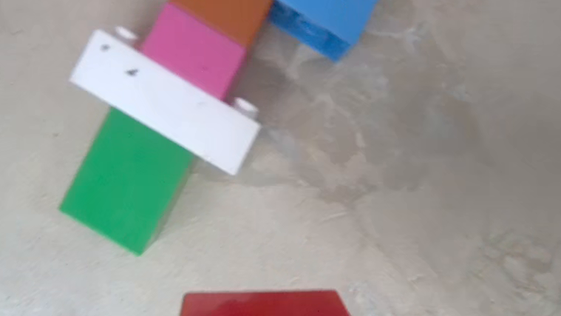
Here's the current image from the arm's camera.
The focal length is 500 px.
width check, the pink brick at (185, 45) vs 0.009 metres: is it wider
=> Yes.
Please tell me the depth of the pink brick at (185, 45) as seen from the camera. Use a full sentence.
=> The scene depth at the pink brick at (185, 45) is 0.175 metres.
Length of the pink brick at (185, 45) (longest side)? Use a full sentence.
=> The real-world length of the pink brick at (185, 45) comes to approximately 0.032 metres.
